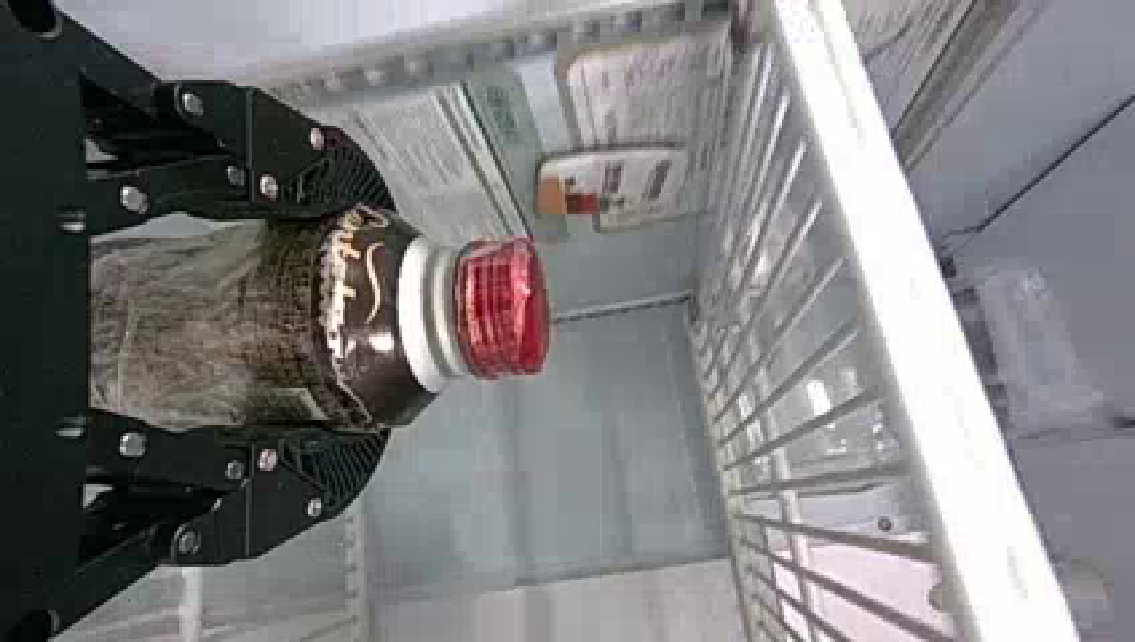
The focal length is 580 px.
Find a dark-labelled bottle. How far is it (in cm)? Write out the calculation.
Location: (298, 322)
Edges: (319, 220), (319, 421)
Size in the image = 421 - 220 = 201 px
Real size: about 4.8 cm
Depth = focal length * real size / size in the image = 580 * 4.8 / 201 = 13.9 cm
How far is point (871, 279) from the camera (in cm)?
11.0
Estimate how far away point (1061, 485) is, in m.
0.350
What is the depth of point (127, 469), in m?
0.091
